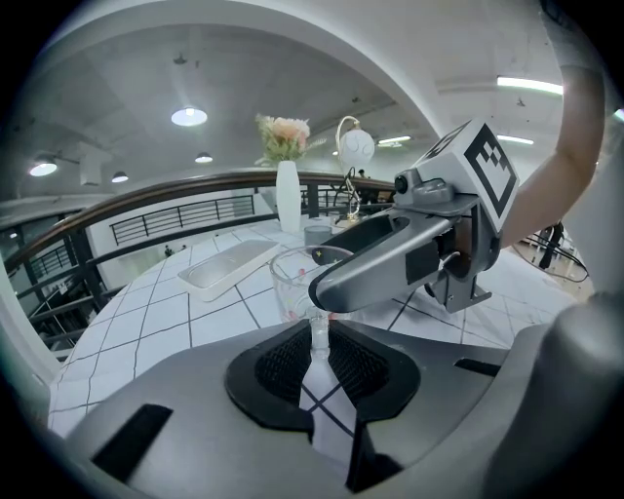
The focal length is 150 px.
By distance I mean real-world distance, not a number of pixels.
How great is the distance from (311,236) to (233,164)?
5.359 metres

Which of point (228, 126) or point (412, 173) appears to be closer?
point (412, 173)

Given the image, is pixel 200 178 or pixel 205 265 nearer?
pixel 205 265

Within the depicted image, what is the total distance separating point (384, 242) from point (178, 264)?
1.201 ft

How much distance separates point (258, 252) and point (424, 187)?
24.5cm

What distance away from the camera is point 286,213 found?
16.54 inches

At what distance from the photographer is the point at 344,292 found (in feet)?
0.267

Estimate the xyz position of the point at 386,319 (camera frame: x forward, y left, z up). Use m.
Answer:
(0.134, -0.072, -0.072)

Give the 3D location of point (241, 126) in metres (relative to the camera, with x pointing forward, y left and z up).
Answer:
(3.062, 2.019, 3.324)

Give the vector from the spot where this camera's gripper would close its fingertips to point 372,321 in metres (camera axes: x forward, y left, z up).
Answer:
(0.024, -0.049, -0.019)

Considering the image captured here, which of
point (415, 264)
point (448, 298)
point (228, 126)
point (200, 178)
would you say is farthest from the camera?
point (228, 126)

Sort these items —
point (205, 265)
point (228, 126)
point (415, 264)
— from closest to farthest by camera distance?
point (415, 264), point (205, 265), point (228, 126)

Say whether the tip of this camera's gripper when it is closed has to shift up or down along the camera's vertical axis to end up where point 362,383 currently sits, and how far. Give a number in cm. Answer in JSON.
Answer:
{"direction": "down", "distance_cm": 2.0}

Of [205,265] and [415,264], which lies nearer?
[415,264]

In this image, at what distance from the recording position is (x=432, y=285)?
0.109m

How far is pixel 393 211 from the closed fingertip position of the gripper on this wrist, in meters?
0.121

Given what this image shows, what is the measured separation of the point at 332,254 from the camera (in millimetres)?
148

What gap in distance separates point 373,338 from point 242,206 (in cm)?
541.4

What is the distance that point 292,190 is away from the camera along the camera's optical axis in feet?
1.323

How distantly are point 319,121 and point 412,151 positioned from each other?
3470 millimetres

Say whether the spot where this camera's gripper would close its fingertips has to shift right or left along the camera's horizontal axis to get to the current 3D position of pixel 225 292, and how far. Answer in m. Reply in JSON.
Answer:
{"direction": "left", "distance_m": 0.126}

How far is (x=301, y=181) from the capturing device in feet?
2.589

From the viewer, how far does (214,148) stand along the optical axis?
10.645 ft

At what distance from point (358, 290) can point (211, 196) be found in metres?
5.363

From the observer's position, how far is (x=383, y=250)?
8.0cm

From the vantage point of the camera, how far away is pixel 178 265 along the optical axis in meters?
0.239

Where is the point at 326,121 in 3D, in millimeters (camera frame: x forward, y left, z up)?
(3615, -298, 3828)
